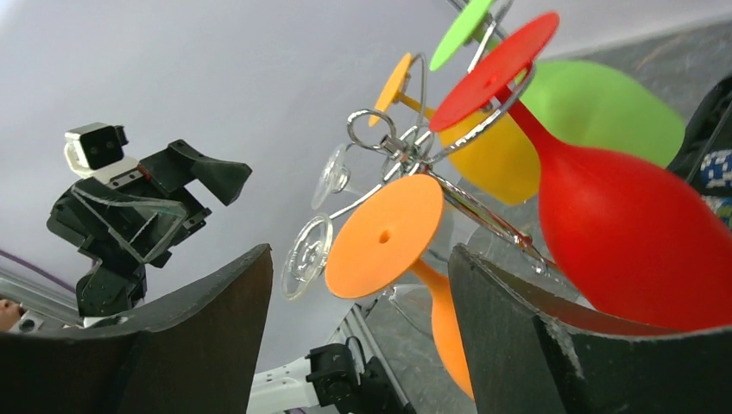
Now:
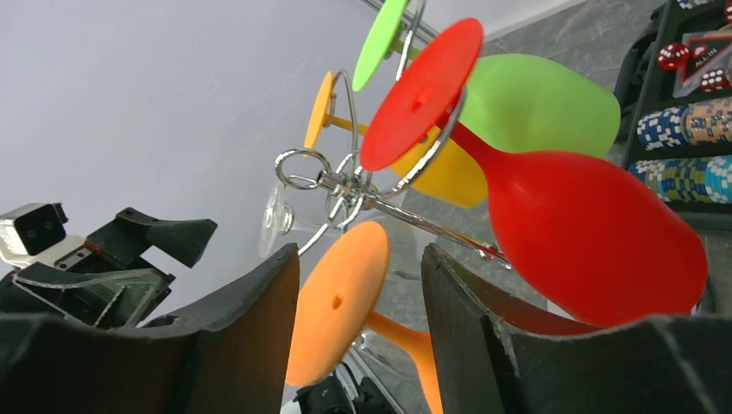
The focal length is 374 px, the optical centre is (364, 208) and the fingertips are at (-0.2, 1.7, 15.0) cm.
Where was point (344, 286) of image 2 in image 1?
[394, 226]
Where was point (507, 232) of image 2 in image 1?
[552, 220]
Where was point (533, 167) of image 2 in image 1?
[589, 161]
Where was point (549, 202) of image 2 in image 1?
[601, 197]
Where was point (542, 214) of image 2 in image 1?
[591, 208]
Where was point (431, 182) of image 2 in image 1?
[483, 173]
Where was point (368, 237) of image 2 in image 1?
[424, 186]
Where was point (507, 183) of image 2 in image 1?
[560, 169]
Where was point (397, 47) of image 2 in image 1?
[478, 36]
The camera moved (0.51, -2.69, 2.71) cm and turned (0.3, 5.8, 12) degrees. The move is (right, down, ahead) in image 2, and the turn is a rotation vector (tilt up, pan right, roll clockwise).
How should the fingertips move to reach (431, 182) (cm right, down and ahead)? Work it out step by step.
In image 1: (483, 173)
Lens distortion: small
Without the rotation = (483, 173) rotated by (-0.3, -5.8, -12) degrees = (433, 156)
Parallax in y = 156 - 182 = -26 px
Pixels from centre = 156 - 208 = -52 px
Depth = (focal length * move down - pixels from centre * move ahead) / parallax = (374 * (-2.69) - (-52) * 2.71) / (-26) = (-1006.06 - (-140.92)) / (-26) = -865.14 / (-26) = 33.3 cm
Right of the camera = (x - centre x) * depth / focal length = (431 - 364) * 33.3 / 374 = 6.0 cm
Down from the camera = (y - centre y) * depth / focal length = (182 - 208) * 33.3 / 374 = -2.3 cm
From the fingertips = (right, down, depth) - fingertips = (6.0, -2.3, 33.3) - (-0.2, 1.7, 15.0) = (6.2, -4.0, 18.3) cm
Is that point where the fingertips would close? no
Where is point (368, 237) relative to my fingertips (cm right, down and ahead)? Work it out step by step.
In image 1: (424, 186)
Lens distortion: small
Without the rotation = (424, 186) rotated by (-0.3, -5.8, -12) degrees = (380, 180)
Parallax in y = 180 - 237 = -57 px
Pixels from centre = 180 - 208 = -28 px
Depth = (focal length * move down - pixels from centre * move ahead) / parallax = (374 * (-2.69) - (-28) * 2.71) / (-57) = (-1006.06 - (-75.88)) / (-57) = -930.18 / (-57) = 16.3 cm
Right of the camera = (x - centre x) * depth / focal length = (368 - 364) * 16.3 / 374 = 0.2 cm
Down from the camera = (y - centre y) * depth / focal length = (237 - 208) * 16.3 / 374 = 1.3 cm
From the fingertips = (right, down, depth) - fingertips = (0.2, 1.3, 16.3) - (-0.2, 1.7, 15.0) = (0.4, -0.4, 1.3) cm
Is that point where the fingertips would close? maybe
